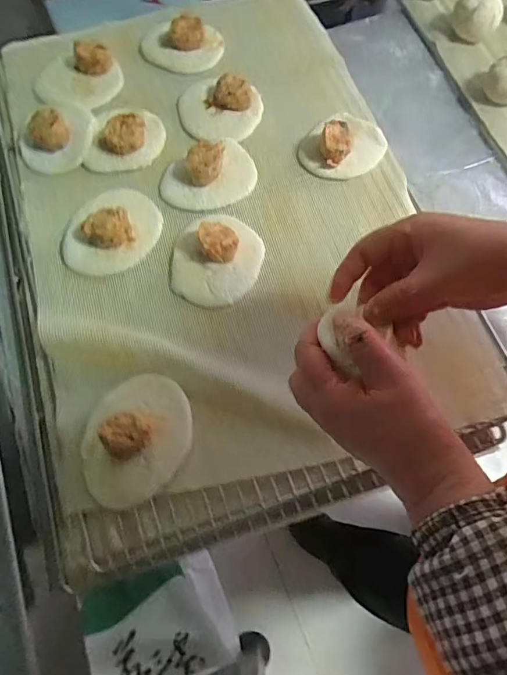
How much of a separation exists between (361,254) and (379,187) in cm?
21.0

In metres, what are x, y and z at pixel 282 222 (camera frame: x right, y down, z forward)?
(0.030, -0.118, 0.471)

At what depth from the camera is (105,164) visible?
0.495 meters

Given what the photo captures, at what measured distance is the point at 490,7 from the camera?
572 millimetres

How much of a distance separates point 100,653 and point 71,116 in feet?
3.479

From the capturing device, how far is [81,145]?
50.0cm

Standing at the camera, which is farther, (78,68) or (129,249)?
(78,68)

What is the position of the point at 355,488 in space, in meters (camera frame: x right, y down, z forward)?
(0.085, 0.125, 0.381)

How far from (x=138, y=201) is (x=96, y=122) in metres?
0.116

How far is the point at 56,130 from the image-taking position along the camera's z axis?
484 millimetres

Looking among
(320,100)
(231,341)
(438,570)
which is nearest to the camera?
(438,570)

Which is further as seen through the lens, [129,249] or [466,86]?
[466,86]

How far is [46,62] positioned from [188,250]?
1.065 ft

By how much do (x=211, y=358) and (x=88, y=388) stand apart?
110 mm

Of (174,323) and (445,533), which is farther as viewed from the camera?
(174,323)

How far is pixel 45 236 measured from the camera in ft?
1.560

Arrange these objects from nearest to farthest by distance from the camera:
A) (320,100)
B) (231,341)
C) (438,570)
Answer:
(438,570)
(231,341)
(320,100)

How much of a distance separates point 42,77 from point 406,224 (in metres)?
0.487

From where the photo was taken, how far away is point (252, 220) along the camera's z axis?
0.466 meters

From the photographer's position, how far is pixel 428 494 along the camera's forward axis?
9.81 inches

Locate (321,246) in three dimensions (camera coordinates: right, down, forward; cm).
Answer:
(6.9, -9.3, 46.5)

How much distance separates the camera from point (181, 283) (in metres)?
0.441

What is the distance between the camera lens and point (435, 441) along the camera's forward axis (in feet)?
0.822
